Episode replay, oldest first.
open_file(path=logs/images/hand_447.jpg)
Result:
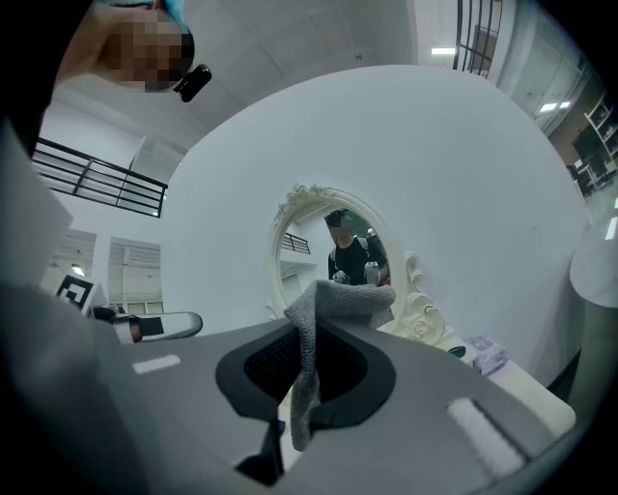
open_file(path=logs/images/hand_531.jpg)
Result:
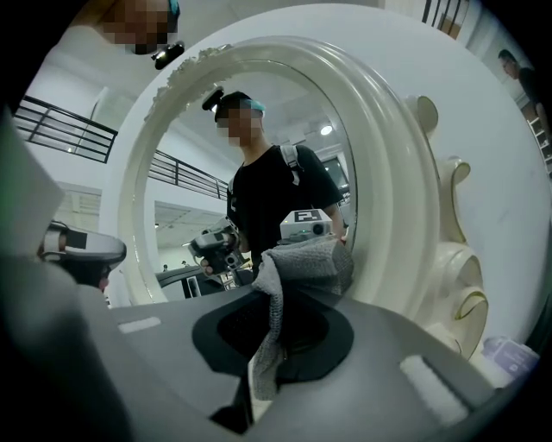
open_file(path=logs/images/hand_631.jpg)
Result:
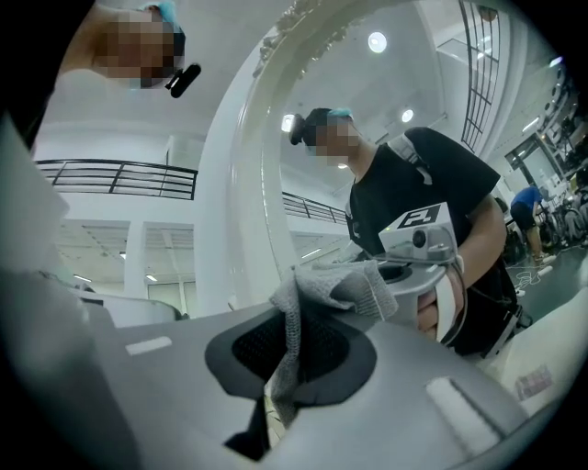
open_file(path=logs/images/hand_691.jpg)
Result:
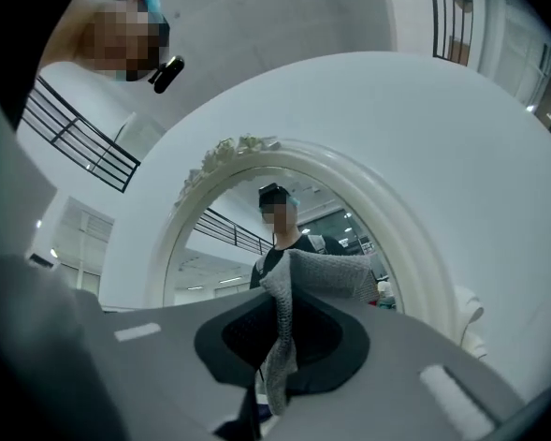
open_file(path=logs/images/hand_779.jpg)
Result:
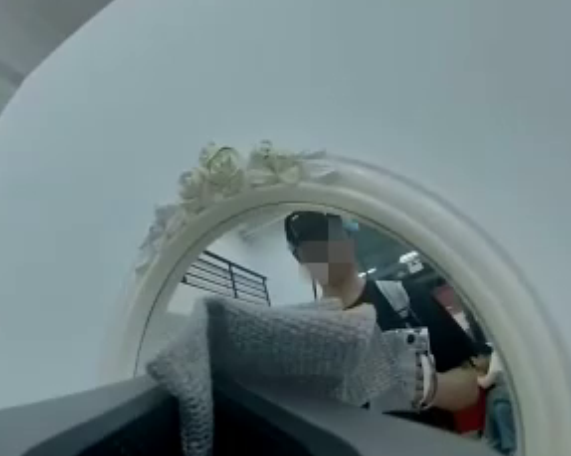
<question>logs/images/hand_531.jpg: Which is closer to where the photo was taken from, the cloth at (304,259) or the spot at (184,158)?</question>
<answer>The cloth at (304,259).</answer>
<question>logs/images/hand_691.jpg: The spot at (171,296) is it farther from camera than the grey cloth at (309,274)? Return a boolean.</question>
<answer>True</answer>
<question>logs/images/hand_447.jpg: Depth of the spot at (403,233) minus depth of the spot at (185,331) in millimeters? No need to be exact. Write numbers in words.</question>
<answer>Three hundred six millimetres.</answer>
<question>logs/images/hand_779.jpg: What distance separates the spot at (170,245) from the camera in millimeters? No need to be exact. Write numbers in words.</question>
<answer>Three hundred seventy-seven millimetres.</answer>
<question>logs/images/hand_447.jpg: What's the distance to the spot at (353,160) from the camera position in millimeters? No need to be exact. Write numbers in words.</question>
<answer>Five hundred forty-four millimetres.</answer>
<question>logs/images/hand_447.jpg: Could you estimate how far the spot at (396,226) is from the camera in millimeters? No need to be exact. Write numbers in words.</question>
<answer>Four hundred forty-two millimetres.</answer>
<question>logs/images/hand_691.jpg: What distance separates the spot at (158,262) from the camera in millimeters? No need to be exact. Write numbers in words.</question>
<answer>Two hundred eighty-one millimetres.</answer>
